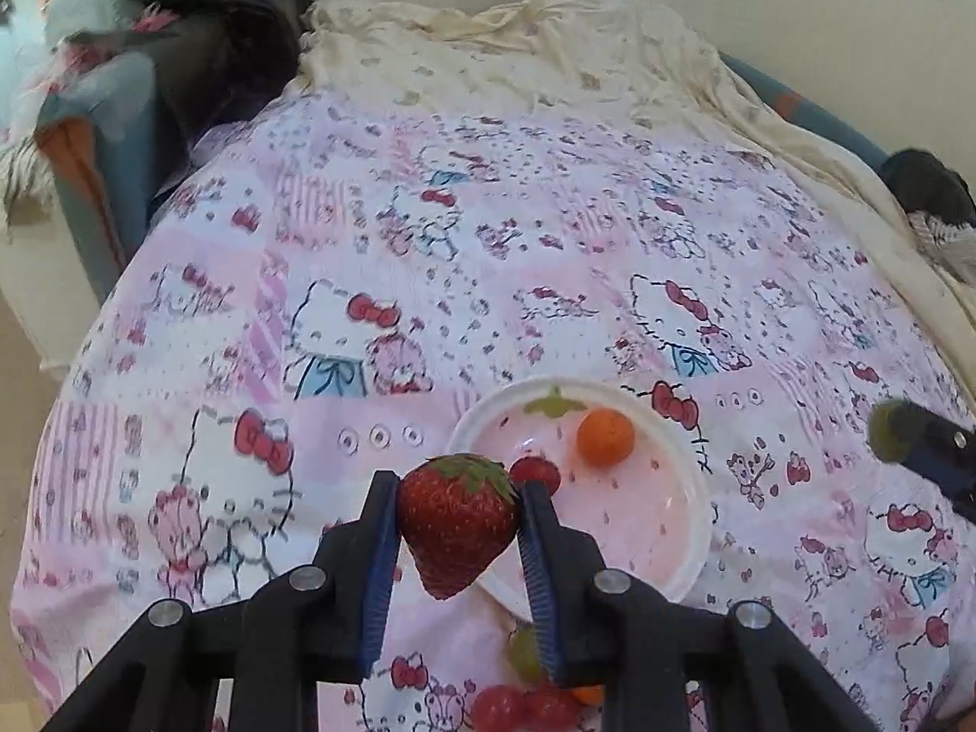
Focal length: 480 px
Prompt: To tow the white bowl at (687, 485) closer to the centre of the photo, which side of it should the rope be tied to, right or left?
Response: left

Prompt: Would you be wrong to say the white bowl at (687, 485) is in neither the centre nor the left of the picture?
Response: no

